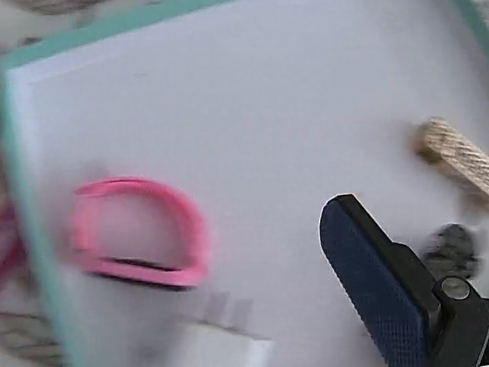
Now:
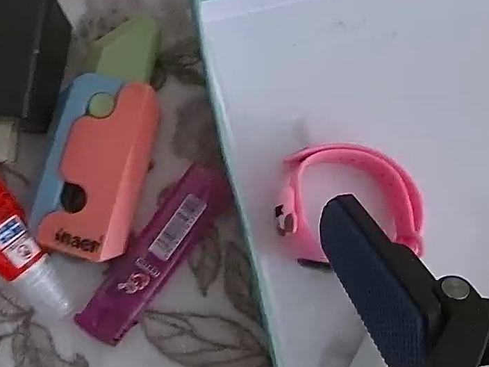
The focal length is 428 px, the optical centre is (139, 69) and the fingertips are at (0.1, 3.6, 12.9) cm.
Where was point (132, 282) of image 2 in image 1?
out of view
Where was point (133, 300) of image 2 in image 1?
out of view
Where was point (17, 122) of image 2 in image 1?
out of view
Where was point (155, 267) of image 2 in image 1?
out of view
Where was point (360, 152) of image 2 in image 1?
[140, 183]
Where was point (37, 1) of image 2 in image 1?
out of view
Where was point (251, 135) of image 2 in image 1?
[55, 173]
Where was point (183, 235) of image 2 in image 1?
[7, 251]
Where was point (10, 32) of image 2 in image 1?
out of view
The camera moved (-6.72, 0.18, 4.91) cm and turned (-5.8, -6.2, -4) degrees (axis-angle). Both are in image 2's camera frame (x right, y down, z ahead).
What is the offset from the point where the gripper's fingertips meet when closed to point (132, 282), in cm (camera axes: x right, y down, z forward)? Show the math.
In image 1: out of view, so can't triangulate
Depth by eye ~ 14.7 cm
Right of the camera ~ -0.3 cm
Down from the camera ~ 8.0 cm
Offset = (right, down, depth) - fingertips = (-0.3, 8.0, 14.7) - (0.1, 3.6, 12.9) = (-0.4, 4.4, 1.8) cm
Between the fingers? no
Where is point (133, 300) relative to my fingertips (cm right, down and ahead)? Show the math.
In image 1: out of view, so can't triangulate
Depth by eye ~ 14.5 cm
Right of the camera ~ -0.2 cm
Down from the camera ~ 8.7 cm
Offset = (right, down, depth) - fingertips = (-0.2, 8.7, 14.5) - (0.1, 3.6, 12.9) = (-0.3, 5.1, 1.6) cm
Between the fingers? no
